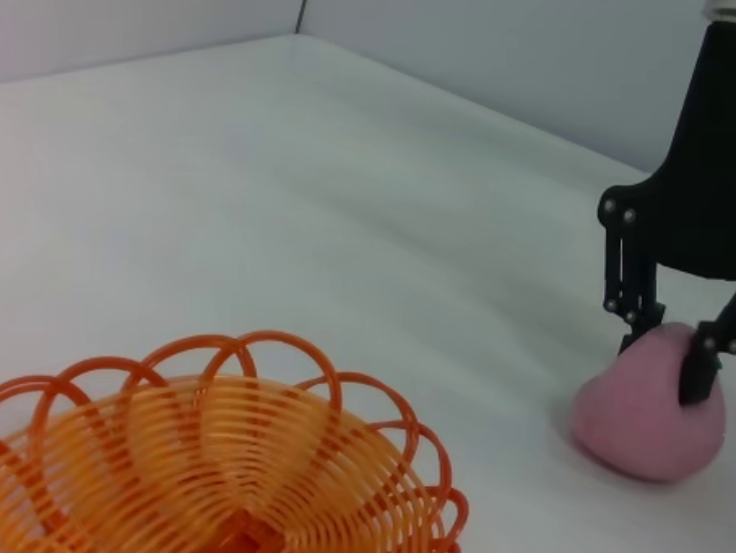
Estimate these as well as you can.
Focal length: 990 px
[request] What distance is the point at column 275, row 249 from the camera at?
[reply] The depth is 0.480 m.
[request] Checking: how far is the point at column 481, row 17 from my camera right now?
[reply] Depth: 0.823 m.
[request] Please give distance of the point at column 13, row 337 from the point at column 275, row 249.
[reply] Estimated: 0.152 m.
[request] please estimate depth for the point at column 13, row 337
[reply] 0.357 m, roughly.
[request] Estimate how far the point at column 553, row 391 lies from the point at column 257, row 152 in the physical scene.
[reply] That's roughly 0.245 m.
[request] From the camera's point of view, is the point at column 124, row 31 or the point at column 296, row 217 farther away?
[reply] The point at column 124, row 31 is more distant.
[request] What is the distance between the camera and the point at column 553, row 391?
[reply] That's 0.435 m.
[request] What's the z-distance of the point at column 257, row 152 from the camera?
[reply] About 0.587 m from the camera.
